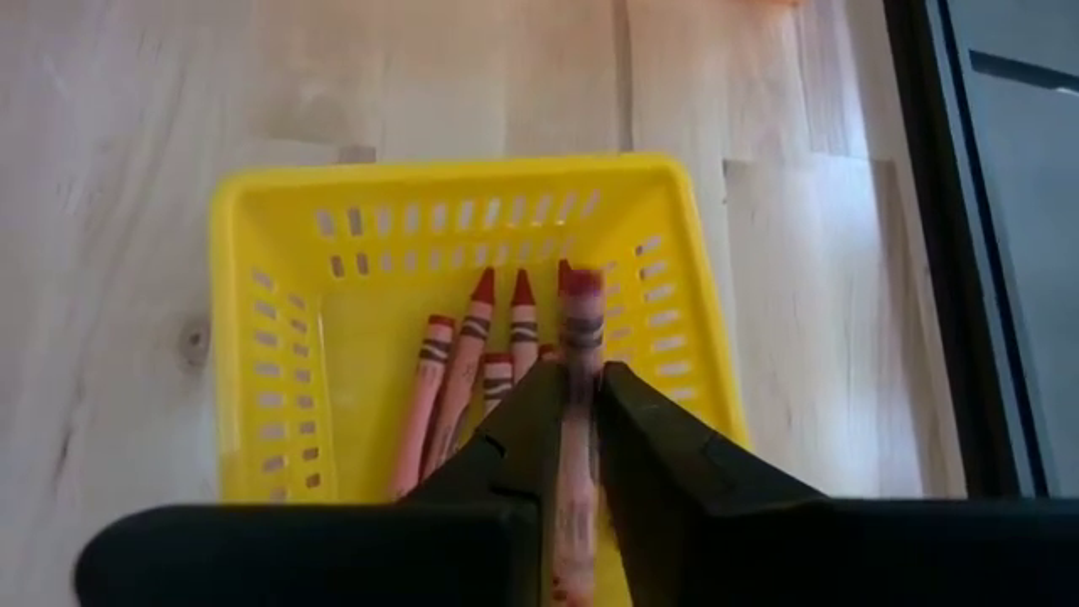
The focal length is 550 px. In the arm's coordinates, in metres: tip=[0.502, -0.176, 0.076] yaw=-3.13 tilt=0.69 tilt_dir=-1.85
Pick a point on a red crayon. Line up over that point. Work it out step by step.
Red crayon: at (456, 398)
Spot straight below the gripper: (516, 421)
Gap right in the picture ≈ -0.020 m
Gap up in the picture ≈ 0.005 m
Picture right, in the arm's axes = (cos(yaw), sin(yaw)) = (cos(-3.13), sin(-3.13)) = (-1.000, -0.012)
Picture up, in the arm's axes = (-sin(yaw), cos(yaw)) = (0.012, -1.000)
Move = gap right × picture right + gap up × picture up = -0.020 × (-1.000, -0.012) + 0.005 × (0.012, -1.000) = (0.020, -0.005) m
Target = tip + move = (0.502, -0.176) + (0.020, -0.005) = (0.522, -0.181) m
Distance to move = √(0.020² + (-0.005)²) = 0.021 m
Lined up already (within 0.02 m)? 0.021 ≥ 0.02, so no
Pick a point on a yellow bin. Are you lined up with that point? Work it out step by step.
Yellow bin: at (354, 247)
Spot straight below the gripper: (516, 421)
Gap right in the picture ≈ -0.052 m
Gap up in the picture ≈ 0.043 m
Picture right, in the arm's axes = (cos(yaw), sin(yaw)) = (cos(-3.13), sin(-3.13)) = (-1.000, -0.012)
Picture up, in the arm's axes = (-sin(yaw), cos(yaw)) = (0.012, -1.000)
Move = gap right × picture right + gap up × picture up = -0.052 × (-1.000, -0.012) + 0.043 × (0.012, -1.000) = (0.053, -0.042) m
Target = tip + move = (0.502, -0.176) + (0.053, -0.042) = (0.555, -0.218) m
Distance to move = √(0.053² + (-0.042)²) = 0.068 m
Lined up (within 0.02 m)? 0.068 ≥ 0.02, so no
